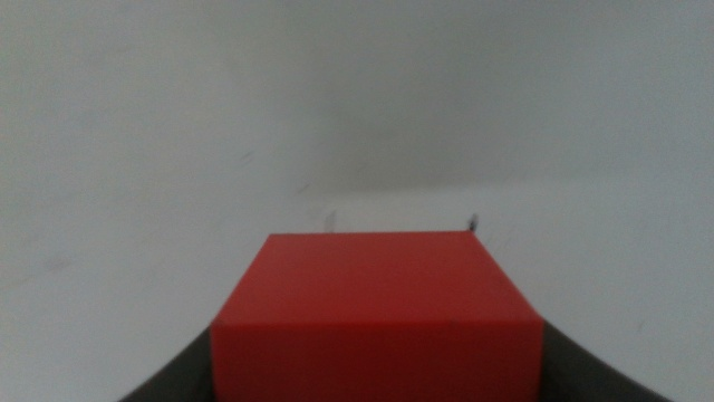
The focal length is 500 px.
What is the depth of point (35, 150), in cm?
16.9
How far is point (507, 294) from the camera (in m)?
0.12
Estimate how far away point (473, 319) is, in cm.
10.4
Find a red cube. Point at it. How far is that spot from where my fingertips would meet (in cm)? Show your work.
Where the fingertips would meet: pixel (378, 325), depth: about 11.9 cm
Red cube: pixel (368, 316), depth: about 10.2 cm
Ahead = object depth - fingertip depth = 10.2 - 11.9 = -1.7 cm
Right of the fingertips: about -0.2 cm
Down from the fingertips: about -0.6 cm
Distance = sqrt(ahead^2 + right^2 + down^2) = sqrt((-1.7)^2 + (-0.2)^2 + (-0.6)^2) = 1.8 cm
